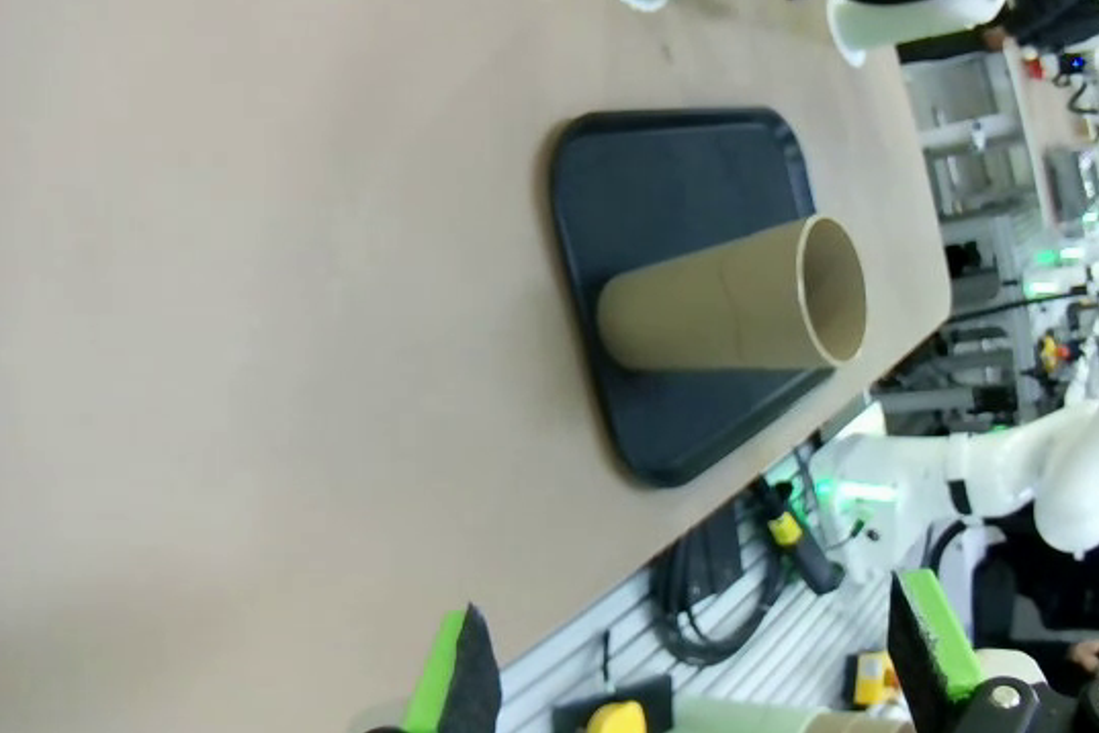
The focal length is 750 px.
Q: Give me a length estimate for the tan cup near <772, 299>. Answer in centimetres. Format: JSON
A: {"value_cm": 16.8}
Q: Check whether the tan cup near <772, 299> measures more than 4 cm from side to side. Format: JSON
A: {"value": true}
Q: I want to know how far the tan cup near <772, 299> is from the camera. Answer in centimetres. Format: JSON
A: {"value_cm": 38.5}
